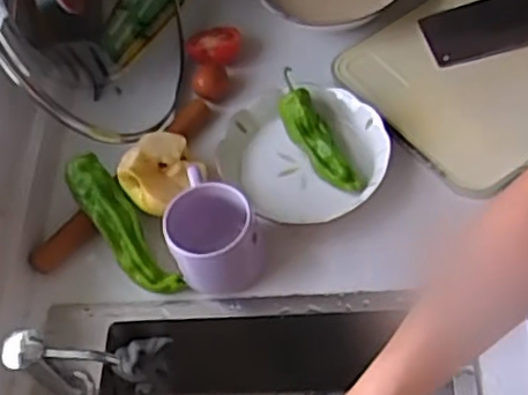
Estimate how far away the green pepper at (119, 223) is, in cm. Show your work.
Opposite edges: (73, 157), (166, 294)
Actual size ≈ 18.0 cm
Apparent size = √((166 - 73)² + (294 - 157)²) = 166 px
Focal length ≈ 710 px
Distance = focal length · actual size / apparent size = 710 · 18.0 / 166 = 77.0 cm
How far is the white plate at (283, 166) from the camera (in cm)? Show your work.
Opposite edges: (215, 155), (391, 155)
Actual size ≈ 20.3 cm
Apparent size = 391 - 215 = 176 px
Distance = focal length · actual size / apparent size = 710 · 20.3 / 176 = 81.9 cm
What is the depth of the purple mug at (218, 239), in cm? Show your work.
Opposite edges: (195, 165), (195, 292)
Actual size ≈ 13.2 cm
Apparent size = 292 - 165 = 127 px
Distance = focal length · actual size / apparent size = 710 · 13.2 / 127 = 73.8 cm
